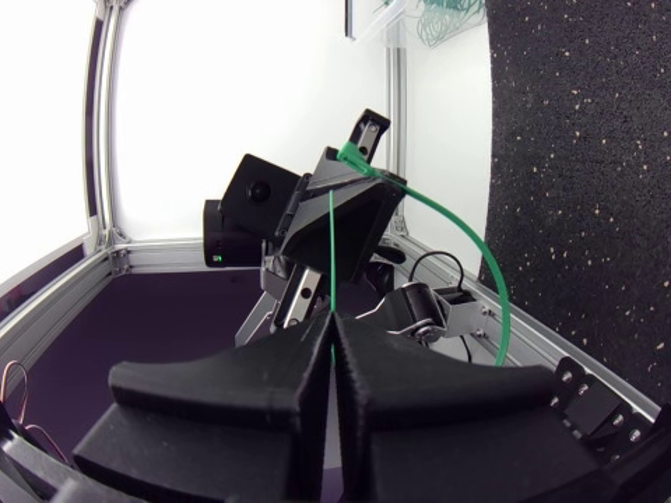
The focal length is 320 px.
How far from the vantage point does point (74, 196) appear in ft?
1.79

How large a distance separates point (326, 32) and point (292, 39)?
0.290ft

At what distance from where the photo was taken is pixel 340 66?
69.9cm

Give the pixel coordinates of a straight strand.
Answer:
[332,250]

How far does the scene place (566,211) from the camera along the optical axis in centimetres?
30.0

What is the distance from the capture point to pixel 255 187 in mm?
207

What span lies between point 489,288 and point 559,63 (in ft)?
1.14

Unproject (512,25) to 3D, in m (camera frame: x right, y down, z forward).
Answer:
(0.253, -0.317, 0.314)

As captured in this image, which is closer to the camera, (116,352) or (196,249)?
(196,249)

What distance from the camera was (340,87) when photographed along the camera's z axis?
71.6cm

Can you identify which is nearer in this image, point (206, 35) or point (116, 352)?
point (206, 35)

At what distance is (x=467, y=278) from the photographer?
0.51m

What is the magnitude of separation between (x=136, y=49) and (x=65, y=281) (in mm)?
582

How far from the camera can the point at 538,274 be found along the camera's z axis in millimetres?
355

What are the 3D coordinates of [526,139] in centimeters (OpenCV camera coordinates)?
(25.5, -14.7, 34.9)

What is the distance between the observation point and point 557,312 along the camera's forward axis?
32.2 centimetres

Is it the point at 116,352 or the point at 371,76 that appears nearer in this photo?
the point at 371,76

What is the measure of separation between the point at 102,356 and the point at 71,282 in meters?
1.77
